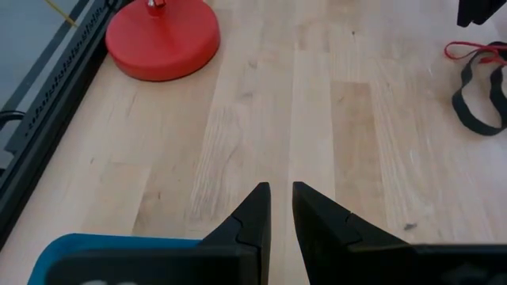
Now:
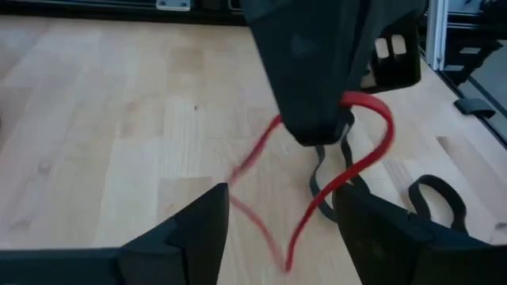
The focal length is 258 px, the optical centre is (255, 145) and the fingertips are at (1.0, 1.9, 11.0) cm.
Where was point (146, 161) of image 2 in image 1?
[320, 68]
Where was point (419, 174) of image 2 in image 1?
out of view
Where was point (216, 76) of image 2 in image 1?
[368, 8]
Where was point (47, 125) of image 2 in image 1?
[248, 37]
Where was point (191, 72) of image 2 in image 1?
[346, 4]
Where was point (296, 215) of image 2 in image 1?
[438, 121]
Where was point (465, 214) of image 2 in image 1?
out of view
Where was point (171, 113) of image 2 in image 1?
[334, 35]
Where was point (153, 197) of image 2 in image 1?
[327, 92]
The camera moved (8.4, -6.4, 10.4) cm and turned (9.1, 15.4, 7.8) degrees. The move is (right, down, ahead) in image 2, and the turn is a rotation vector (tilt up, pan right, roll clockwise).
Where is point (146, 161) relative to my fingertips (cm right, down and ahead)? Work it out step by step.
In image 1: (320, 68)
Lens distortion: small
Corrected for the turn = (320, 68) rotated by (-9.1, -15.4, -7.8) degrees = (241, 109)
Parallax in x = 241 - 146 = 95 px
Pixels from centre = 241 - 255 = -14 px
Depth = (focal length * move right - pixels from centre * move ahead) / parallax = (258 * 8.4 - (-14) * 10.4) / 95 = (2167.2 - (-145.6)) / 95 = 2312.8 / 95 = 24.3 cm
Right of the camera = (x - centre x) * depth / focal length = (146 - 255) * 24.3 / 258 = -10.3 cm
Down from the camera = (y - centre y) * depth / focal length = (161 - 145) * 24.3 / 258 = 1.5 cm
From the fingertips = (right, down, depth) - fingertips = (-10.3, 1.5, 24.3) - (1.0, 1.9, 11.0) = (-11.3, -0.4, 13.3) cm
Between the fingers? no
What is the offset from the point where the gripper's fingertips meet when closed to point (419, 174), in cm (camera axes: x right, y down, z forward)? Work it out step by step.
In image 1: out of view, so can't triangulate
Estimated depth ≈ 28.1 cm
Right of the camera ≈ 18.1 cm
Down from the camera ≈ 3.2 cm
From the fingertips = (right, down, depth) - fingertips = (18.1, 3.2, 28.1) - (1.0, 1.9, 11.0) = (17.1, 1.3, 17.1) cm
Between the fingers? no
